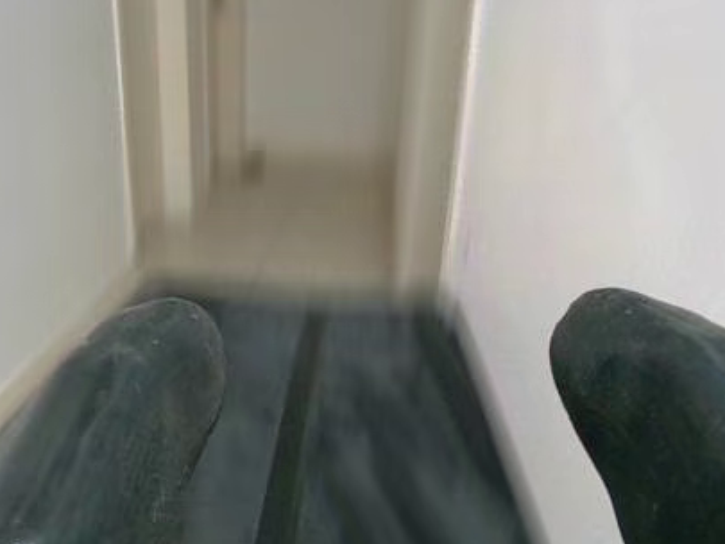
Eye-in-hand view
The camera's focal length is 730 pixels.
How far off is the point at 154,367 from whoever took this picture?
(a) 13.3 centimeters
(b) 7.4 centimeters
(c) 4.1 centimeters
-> (b) 7.4 centimeters
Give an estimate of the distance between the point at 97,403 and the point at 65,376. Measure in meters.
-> 0.007 meters.
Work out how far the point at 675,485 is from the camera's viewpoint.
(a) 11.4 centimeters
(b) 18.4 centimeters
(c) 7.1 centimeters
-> (c) 7.1 centimeters
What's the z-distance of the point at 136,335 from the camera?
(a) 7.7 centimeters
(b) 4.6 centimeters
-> (a) 7.7 centimeters
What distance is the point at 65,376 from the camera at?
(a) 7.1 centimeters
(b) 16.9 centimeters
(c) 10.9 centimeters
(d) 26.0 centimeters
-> (a) 7.1 centimeters
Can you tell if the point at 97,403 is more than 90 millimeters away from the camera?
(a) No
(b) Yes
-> (a) No
